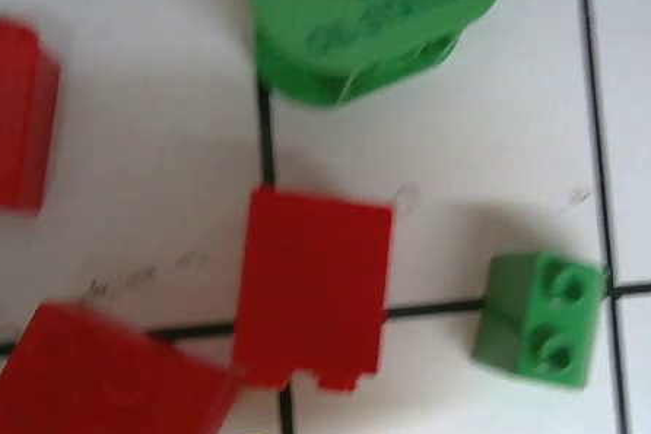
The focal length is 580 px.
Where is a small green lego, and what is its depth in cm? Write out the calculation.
Pixel: (537, 325)
Edges: (527, 376), (551, 256)
Apparent size = √((551 - 527)² + (376 - 256)²) = 122 px
Actual size ≈ 2.9 cm
Depth = focal length × actual size / apparent size = 580 × 2.9 / 122 = 13.8 cm
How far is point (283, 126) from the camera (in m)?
0.155
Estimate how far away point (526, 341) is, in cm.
13.8
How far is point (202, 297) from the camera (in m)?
0.149
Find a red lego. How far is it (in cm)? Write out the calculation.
Pixel: (314, 273)
Edges: (305, 368), (324, 198)
Apparent size = √((324 - 305)² + (368 - 198)²) = 171 px
Actual size ≈ 3.7 cm
Depth = focal length × actual size / apparent size = 580 × 3.7 / 171 = 12.5 cm
